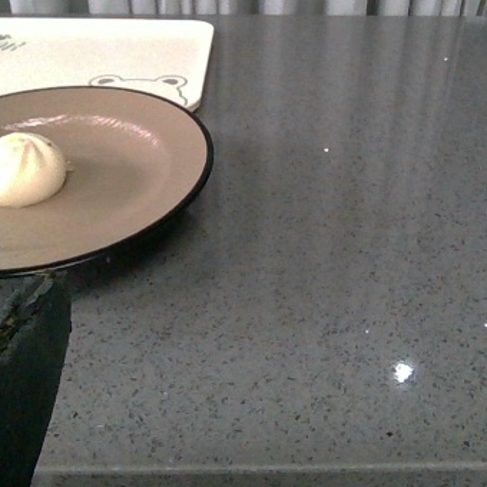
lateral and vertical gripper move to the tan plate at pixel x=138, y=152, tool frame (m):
0.09 left; 0.14 down
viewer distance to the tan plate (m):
0.42
